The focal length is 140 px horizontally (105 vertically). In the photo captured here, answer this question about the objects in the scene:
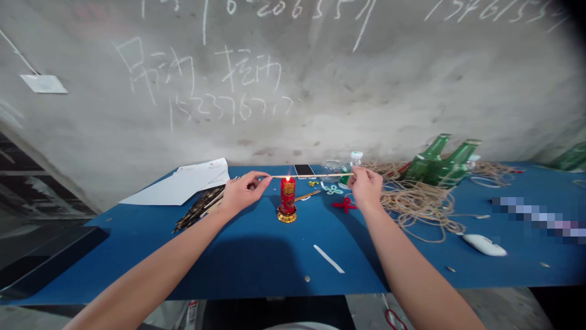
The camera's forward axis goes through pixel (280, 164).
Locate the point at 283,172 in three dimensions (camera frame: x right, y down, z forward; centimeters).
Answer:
(1.2, 4.7, 67.5)

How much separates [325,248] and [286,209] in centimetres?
13.7

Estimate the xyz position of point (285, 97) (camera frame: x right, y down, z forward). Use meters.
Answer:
(0.018, -0.370, 0.597)

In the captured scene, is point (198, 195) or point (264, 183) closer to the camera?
point (264, 183)

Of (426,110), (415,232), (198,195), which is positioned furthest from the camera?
(426,110)

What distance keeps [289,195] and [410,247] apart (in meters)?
0.25

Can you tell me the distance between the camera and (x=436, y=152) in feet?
1.51

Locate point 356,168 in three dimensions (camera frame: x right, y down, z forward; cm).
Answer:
(17.7, 1.0, 33.3)

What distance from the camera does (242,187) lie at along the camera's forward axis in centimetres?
28.9

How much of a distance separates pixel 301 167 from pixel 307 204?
0.31 metres

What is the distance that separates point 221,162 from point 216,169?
0.09 metres

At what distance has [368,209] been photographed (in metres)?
0.30

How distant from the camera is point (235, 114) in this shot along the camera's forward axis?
0.63m

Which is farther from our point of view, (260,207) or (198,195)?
(198,195)

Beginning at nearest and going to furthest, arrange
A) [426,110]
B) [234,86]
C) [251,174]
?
[251,174]
[234,86]
[426,110]

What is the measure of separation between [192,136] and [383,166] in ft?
3.00

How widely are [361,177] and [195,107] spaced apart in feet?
2.35

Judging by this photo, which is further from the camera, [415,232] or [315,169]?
[315,169]

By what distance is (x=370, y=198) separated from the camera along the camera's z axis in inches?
11.61

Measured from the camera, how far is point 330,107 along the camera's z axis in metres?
0.63

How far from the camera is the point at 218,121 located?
0.65m

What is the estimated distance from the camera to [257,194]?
12.16 inches

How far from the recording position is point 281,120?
0.66 metres
